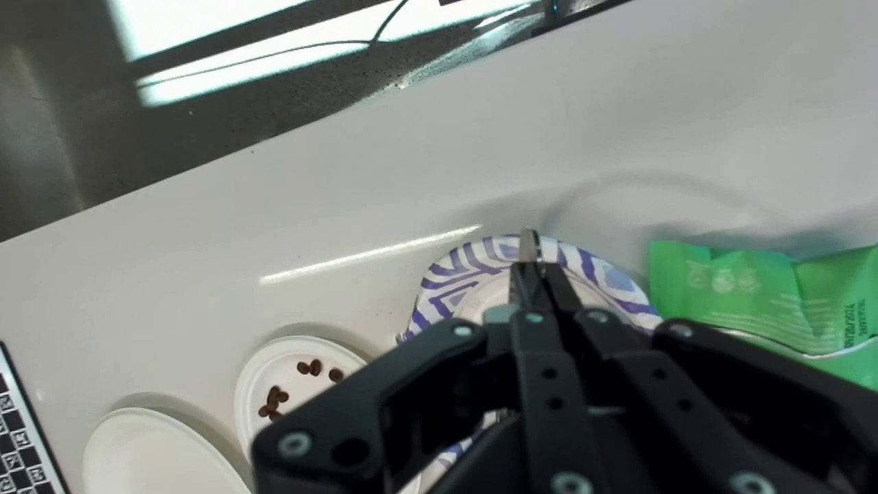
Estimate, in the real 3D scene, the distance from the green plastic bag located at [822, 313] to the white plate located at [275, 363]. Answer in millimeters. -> 322
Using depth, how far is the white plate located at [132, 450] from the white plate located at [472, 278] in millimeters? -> 393
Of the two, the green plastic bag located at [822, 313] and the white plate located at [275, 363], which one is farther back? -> white plate
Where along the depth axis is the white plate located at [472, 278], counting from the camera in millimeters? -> 264
